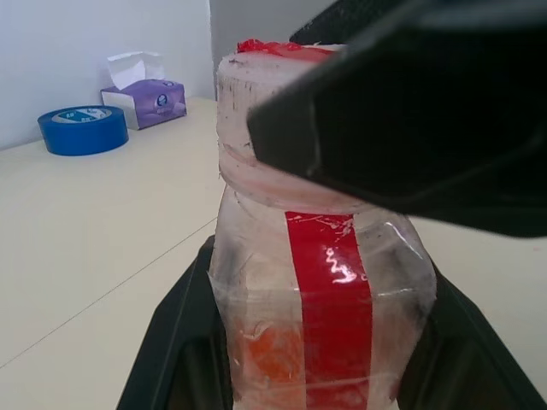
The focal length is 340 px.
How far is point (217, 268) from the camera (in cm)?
6.6
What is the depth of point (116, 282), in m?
0.261
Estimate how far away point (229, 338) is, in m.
0.062
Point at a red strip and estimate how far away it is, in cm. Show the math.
Pixel: (333, 282)
Endpoints: (302, 313), (371, 305)
Apparent span = √((371 - 302)² + (313 - 305)²) = 69 px
Real span ≈ 1.1 cm
Distance = focal length · real span / apparent span = 340 · 1.1 / 69 = 5.4 cm
